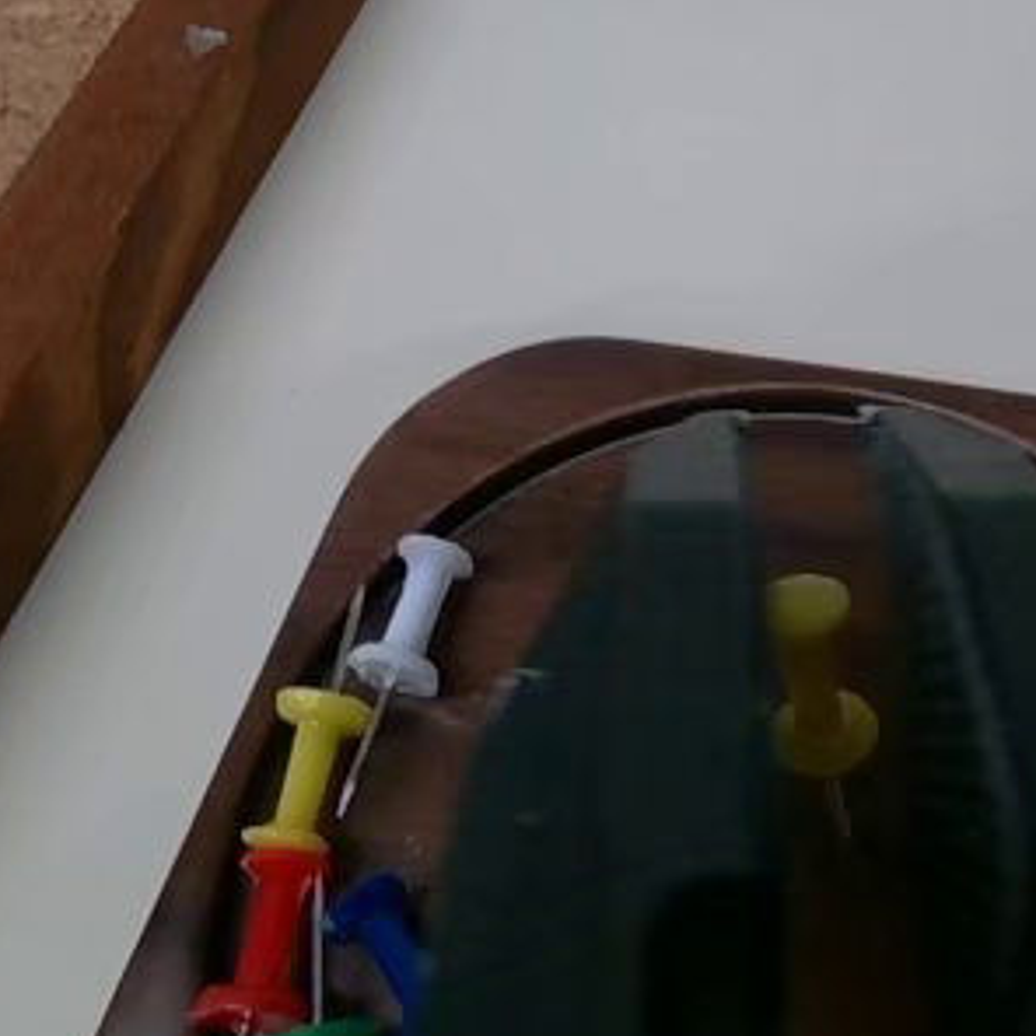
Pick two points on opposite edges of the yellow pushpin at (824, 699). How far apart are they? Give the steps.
Actual size ≈ 1.7 cm
Opposite edges: (821, 574), (828, 802)
Apparent size = √((828 − 821)² + (802 − 574)²) = 228 px
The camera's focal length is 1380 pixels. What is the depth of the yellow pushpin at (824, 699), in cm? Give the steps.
Distance from the camera = focal length × actual size ÷ apparent size = 1380 × 1.7 ÷ 228 = 10.3 cm
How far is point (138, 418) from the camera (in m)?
0.16
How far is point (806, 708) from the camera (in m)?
0.10
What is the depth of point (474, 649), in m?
0.12
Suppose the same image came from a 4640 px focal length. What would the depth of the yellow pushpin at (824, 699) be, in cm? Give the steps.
Distance from the camera = focal length × actual size ÷ apparent size = 4640 × 1.7 ÷ 228 = 34.6 cm
